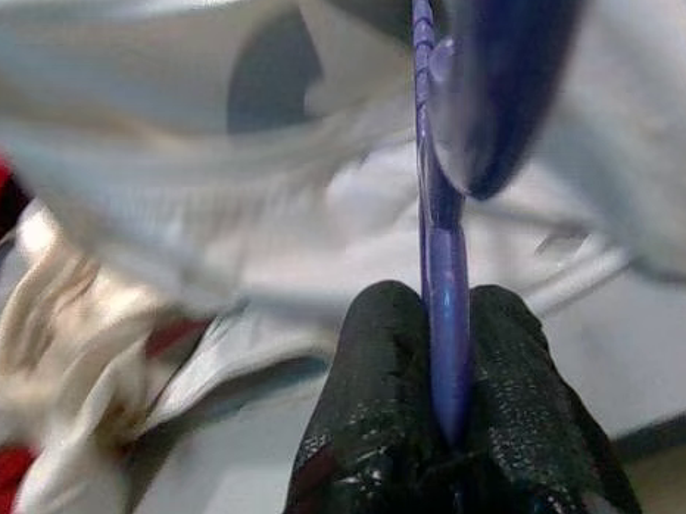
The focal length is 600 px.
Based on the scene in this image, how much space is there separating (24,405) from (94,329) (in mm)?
50

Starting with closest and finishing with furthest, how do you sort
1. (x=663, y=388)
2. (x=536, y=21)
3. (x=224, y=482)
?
(x=536, y=21) → (x=663, y=388) → (x=224, y=482)

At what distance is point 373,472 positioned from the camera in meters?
0.055

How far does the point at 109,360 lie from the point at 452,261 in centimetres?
27.6

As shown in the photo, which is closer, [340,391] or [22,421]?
[340,391]

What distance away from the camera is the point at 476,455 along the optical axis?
5.9 centimetres

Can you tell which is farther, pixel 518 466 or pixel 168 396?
pixel 168 396

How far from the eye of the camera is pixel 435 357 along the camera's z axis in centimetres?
6.9

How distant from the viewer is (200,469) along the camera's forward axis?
10.53 inches

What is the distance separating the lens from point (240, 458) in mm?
253

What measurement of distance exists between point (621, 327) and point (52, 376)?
0.944 feet

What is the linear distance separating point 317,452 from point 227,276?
156 millimetres

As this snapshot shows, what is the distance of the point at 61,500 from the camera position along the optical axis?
27.5cm

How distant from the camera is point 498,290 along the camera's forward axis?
8.2 cm

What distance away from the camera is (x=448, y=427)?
65 millimetres

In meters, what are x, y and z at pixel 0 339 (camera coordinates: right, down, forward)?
(-0.194, 0.047, 0.352)

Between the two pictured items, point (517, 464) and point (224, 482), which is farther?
point (224, 482)

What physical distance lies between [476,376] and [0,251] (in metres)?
0.429

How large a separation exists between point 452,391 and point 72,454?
0.255 metres

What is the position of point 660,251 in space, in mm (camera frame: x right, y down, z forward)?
(94, -2, 168)

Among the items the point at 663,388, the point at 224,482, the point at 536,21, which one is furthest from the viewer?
the point at 224,482

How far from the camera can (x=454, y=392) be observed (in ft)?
0.218

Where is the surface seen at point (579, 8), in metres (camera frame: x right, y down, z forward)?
(0.021, -0.023, 0.051)
